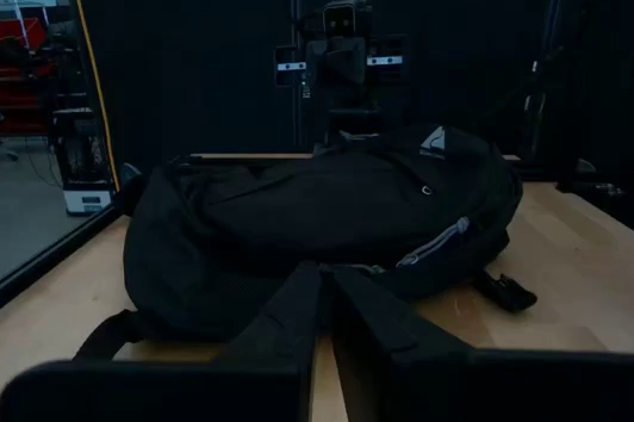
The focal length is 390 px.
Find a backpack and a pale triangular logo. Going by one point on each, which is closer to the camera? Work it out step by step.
Backpack: at (393, 208), depth ≈ 34.9 cm
Pale triangular logo: at (434, 142), depth ≈ 39.8 cm
Comparison: 34.9 < 39.8
Closer: backpack
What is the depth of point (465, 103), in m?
1.18
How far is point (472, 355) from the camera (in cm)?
3.9
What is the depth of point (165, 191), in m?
0.37
